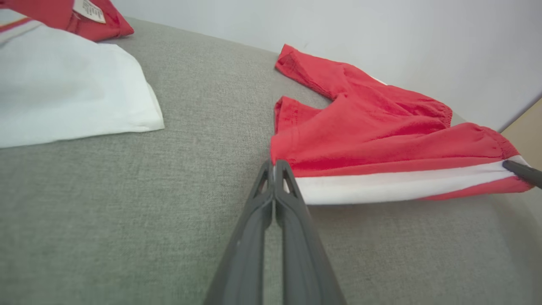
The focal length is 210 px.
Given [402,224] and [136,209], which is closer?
[136,209]

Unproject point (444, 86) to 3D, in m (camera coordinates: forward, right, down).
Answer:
(0.708, 0.625, -0.270)

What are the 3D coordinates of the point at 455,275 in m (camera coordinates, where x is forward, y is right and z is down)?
(0.159, 0.153, 0.095)

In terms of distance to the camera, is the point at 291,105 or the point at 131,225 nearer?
the point at 131,225

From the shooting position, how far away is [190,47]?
25.6cm

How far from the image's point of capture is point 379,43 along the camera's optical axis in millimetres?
572

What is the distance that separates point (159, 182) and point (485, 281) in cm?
27.7

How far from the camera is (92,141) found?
0.13m

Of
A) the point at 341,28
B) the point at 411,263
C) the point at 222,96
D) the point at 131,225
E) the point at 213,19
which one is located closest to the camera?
the point at 131,225

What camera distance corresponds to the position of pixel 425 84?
693 millimetres

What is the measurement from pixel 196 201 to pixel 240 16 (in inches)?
19.34

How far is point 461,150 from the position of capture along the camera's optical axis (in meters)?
0.23

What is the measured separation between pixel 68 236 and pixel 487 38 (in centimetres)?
104.3

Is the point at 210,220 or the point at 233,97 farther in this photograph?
the point at 233,97

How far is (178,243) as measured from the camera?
112mm

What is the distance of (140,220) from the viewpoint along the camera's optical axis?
112 mm

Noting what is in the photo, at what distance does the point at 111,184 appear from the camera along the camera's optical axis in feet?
0.38

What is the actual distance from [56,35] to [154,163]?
124 millimetres

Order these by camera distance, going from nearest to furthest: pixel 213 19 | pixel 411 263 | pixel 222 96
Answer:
pixel 411 263, pixel 222 96, pixel 213 19

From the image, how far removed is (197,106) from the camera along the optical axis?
179 mm

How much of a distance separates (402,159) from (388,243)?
0.09 m

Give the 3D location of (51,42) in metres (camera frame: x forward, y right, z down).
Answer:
(0.132, -0.155, -0.084)

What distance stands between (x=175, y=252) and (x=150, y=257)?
1.2 centimetres
